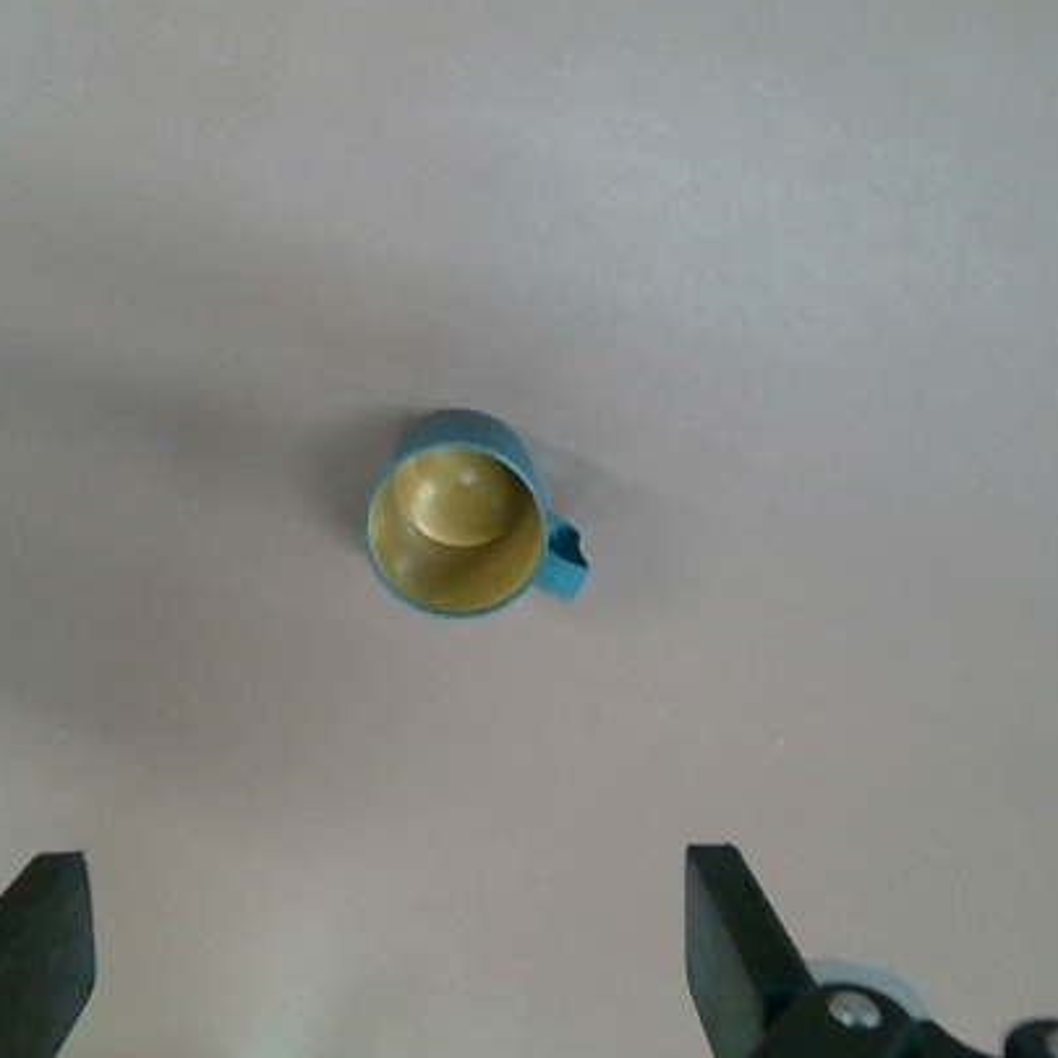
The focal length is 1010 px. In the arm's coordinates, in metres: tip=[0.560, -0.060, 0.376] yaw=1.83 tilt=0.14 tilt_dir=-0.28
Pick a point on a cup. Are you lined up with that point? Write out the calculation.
Cup: pixel (463, 534)
Going straight down, the gripper lands at: (480, 440)
Gap right in the image ~ -0.009 m
Gap up in the image ~ -0.048 m
Image right, in the arm's axes = (cos(yaw), sin(yaw)) = (cos(1.83), sin(1.83)) = (-0.256, 0.967)
Image up, in the arm's axes = (-sin(yaw), cos(yaw)) = (-0.967, -0.256)
Move = gap right * image right + gap up * image up = -0.009 * (-0.256, 0.967) + (-0.048) * (-0.967, -0.256) = (0.049, 0.004) m
New position = tip + move = (0.560, -0.060) + (0.049, 0.004) = (0.609, -0.056) m
Distance to move = sqrt(0.049**2 + 0.004**2) = 0.049 m
Lined up (within 0.02 m)? 0.049 >= 0.02, so no
